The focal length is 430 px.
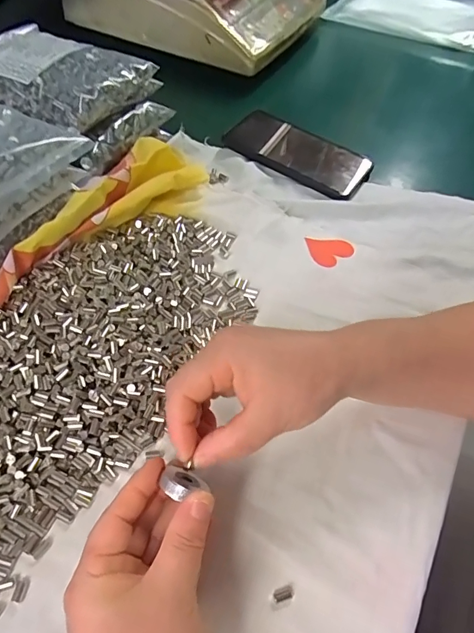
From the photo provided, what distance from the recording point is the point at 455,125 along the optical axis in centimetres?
62.4

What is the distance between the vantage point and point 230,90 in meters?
0.641

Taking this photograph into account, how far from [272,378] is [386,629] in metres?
0.163

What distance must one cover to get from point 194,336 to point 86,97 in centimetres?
24.2

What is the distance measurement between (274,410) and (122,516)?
97 mm

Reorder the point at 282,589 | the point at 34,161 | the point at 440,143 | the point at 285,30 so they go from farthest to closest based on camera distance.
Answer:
the point at 285,30 > the point at 440,143 > the point at 34,161 > the point at 282,589

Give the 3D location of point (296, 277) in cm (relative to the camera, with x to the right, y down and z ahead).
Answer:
(5.4, -3.5, 40.4)

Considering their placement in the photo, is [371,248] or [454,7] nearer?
[371,248]

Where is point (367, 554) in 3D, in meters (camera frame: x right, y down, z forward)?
(0.082, 0.150, 0.263)

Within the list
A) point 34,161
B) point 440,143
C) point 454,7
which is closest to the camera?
point 34,161

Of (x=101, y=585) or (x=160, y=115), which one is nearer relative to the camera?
(x=101, y=585)

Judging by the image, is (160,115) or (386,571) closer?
(386,571)

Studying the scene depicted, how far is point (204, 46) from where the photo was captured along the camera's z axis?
601 millimetres

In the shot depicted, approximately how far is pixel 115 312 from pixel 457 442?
10.86 inches

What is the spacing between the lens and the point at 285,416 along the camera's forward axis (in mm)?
228

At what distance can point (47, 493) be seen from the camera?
0.874 feet

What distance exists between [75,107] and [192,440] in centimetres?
32.5

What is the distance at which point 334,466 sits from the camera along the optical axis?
0.296 meters

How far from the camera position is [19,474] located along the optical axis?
264 mm

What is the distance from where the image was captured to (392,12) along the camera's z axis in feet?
2.542

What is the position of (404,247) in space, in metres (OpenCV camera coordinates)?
(0.162, -0.065, 0.431)

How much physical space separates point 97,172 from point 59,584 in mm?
352

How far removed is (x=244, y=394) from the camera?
0.233 m
